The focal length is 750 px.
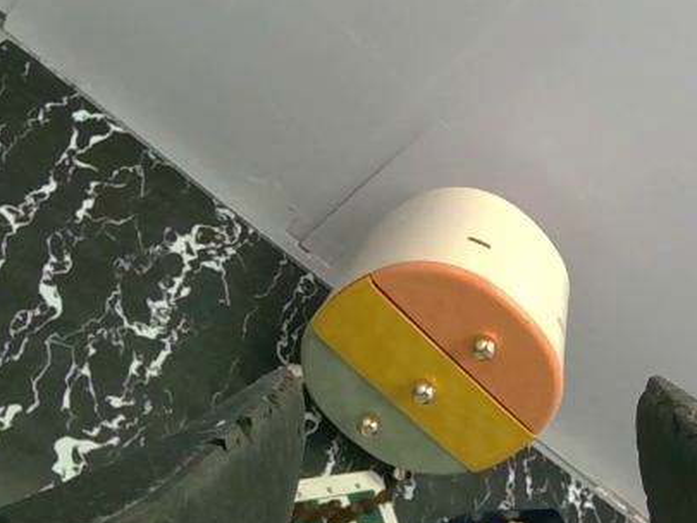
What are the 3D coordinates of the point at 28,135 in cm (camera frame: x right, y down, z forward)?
(-28.4, -11.3, 73.6)

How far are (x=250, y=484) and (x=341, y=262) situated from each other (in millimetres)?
781

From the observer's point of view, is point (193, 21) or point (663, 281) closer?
point (193, 21)

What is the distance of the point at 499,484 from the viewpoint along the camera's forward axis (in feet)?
2.90

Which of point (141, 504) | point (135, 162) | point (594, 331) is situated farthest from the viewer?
point (594, 331)

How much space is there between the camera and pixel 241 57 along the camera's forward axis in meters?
0.78

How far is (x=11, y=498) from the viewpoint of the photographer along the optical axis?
542 mm

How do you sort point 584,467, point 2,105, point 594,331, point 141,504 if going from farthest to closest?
point 584,467 > point 594,331 > point 2,105 > point 141,504

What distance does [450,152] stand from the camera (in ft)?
2.60

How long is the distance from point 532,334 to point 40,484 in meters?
0.39

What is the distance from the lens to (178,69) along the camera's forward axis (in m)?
0.80

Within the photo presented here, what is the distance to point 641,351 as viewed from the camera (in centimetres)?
88.9

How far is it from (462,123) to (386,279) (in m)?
0.22

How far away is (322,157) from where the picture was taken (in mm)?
827

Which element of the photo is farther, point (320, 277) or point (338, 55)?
point (320, 277)

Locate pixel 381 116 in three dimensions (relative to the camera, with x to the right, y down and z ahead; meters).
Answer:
(0.037, -0.150, 0.786)

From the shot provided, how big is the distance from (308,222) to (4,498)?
1.441ft

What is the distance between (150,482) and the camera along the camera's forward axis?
93 millimetres

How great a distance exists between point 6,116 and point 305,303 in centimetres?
33.1

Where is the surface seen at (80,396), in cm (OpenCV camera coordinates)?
(-20.5, 10.6, 61.6)

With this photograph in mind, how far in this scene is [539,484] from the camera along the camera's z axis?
0.94m

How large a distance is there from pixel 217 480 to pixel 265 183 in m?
0.77

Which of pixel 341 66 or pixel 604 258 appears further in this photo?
pixel 604 258
